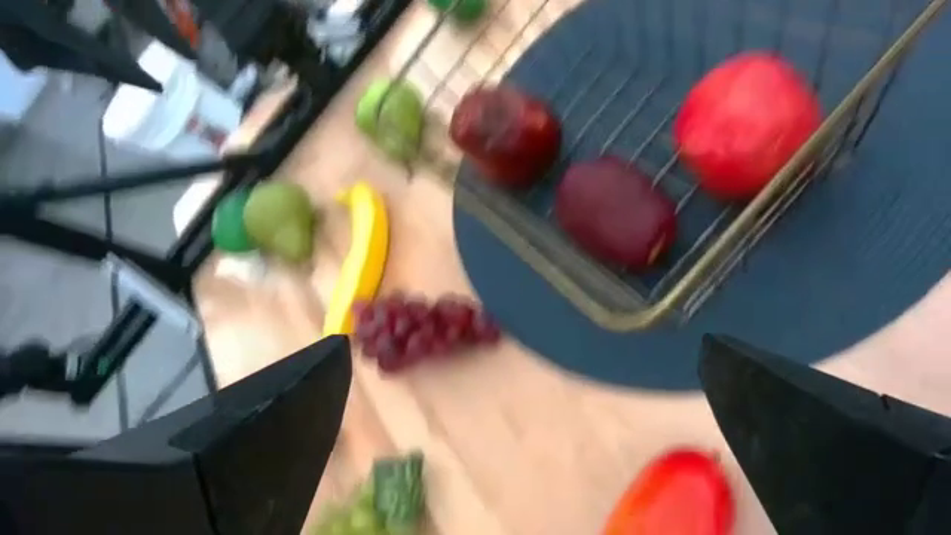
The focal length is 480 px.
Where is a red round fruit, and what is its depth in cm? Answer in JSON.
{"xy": [748, 121], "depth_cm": 27.2}
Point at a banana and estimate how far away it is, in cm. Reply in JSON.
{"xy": [364, 262], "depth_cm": 47.2}
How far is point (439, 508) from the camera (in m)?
0.373
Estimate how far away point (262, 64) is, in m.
0.589
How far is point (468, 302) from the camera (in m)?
0.424
